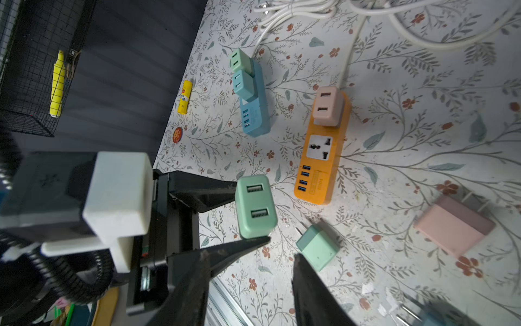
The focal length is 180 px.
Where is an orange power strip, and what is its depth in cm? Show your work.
Location: (324, 138)
Opposite edges: (305, 142), (341, 150)
Size in the image = sqrt((341 - 305)**2 + (150 - 142)**2) = 37 px
True size ~ 5.4 cm
Distance = focal length * true size / size in the image = 180 * 5.4 / 37 = 26.3 cm
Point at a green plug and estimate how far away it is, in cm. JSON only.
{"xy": [254, 198], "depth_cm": 13.6}
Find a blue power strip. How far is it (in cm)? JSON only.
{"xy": [256, 127], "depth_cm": 35.7}
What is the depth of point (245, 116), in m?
0.385
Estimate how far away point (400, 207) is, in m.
0.229
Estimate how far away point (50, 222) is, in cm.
6.7
